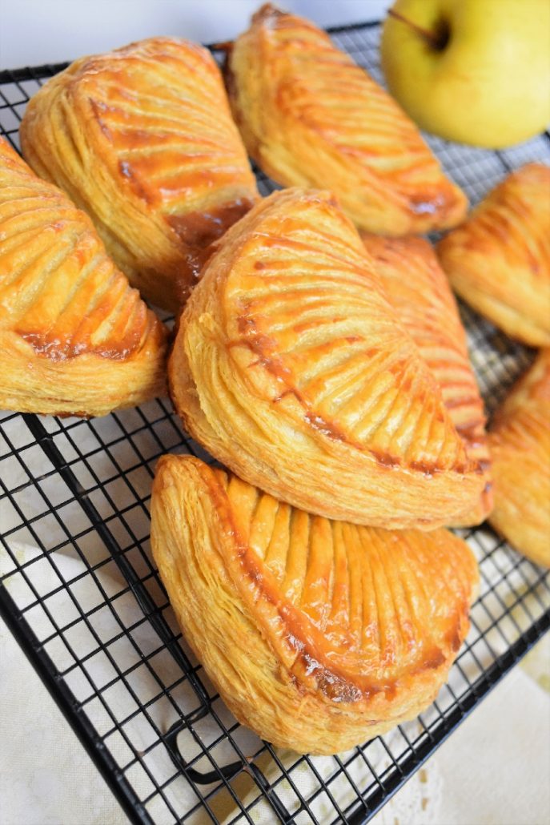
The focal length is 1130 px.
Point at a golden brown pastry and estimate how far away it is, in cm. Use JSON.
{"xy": [315, 375], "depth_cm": 33.6}
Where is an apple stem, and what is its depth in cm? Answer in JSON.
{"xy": [419, 29], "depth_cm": 46.1}
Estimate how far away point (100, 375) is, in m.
0.339
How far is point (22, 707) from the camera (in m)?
0.339
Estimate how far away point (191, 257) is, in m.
0.370
